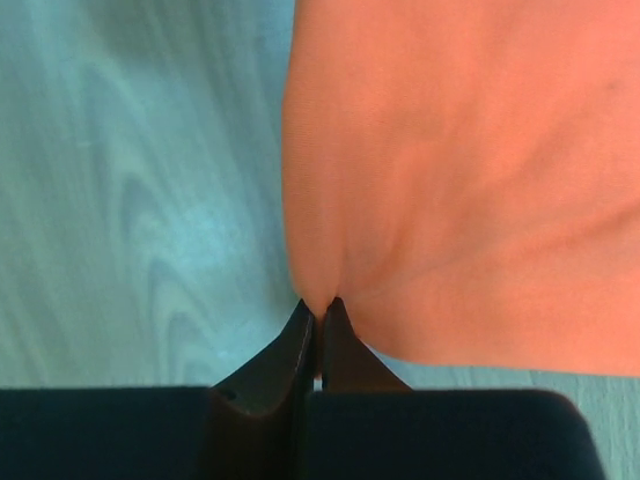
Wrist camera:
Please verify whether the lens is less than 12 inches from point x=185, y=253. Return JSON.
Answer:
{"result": true}
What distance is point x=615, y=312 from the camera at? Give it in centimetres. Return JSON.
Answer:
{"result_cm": 15.8}
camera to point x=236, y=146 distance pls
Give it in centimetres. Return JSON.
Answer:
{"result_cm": 15.5}
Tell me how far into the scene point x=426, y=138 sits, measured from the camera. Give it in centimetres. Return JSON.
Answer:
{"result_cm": 14.4}
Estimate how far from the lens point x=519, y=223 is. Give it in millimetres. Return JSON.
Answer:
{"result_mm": 149}
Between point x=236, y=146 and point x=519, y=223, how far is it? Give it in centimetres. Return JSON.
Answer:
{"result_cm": 9.8}
